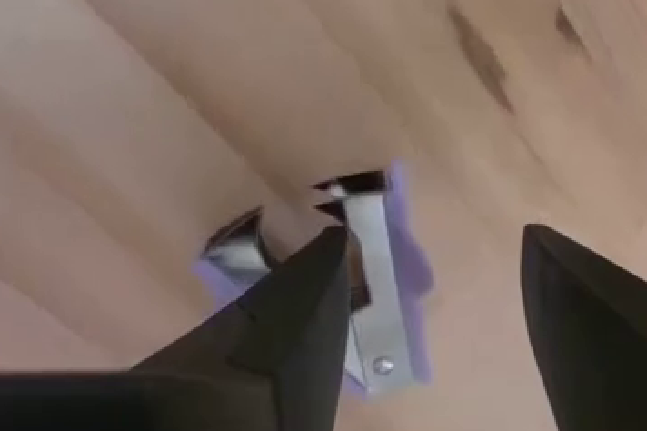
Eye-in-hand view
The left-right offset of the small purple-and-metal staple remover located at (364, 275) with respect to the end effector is 0.015 m to the left.
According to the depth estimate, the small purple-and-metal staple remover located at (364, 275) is 0.115 m from the camera.
